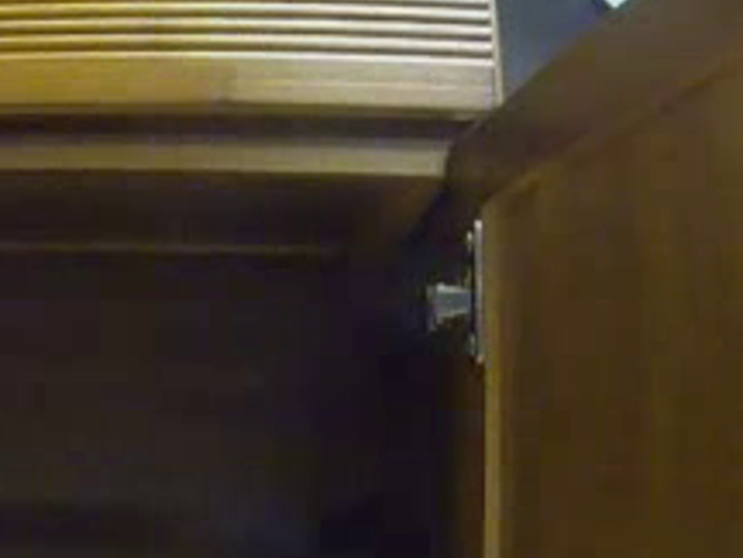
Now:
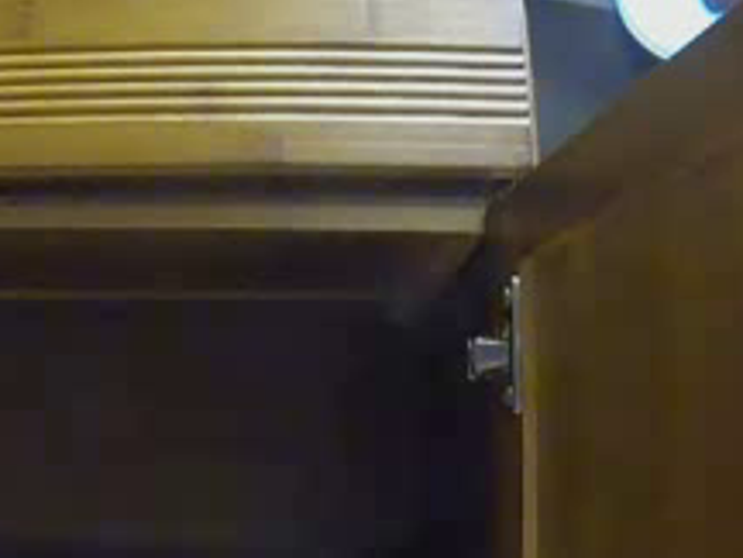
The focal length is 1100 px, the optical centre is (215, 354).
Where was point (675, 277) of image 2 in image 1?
[647, 216]
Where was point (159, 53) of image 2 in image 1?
out of view
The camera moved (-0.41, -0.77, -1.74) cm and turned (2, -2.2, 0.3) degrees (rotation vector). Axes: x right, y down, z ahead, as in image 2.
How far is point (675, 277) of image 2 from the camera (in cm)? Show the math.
Same point in image 1: (647, 216)
Lens distortion: too large to triangulate
Estimated depth ≈ 28.0 cm
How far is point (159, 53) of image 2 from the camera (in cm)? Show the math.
Same point in image 1: out of view, so can't triangulate
Estimated depth ≈ 43.5 cm
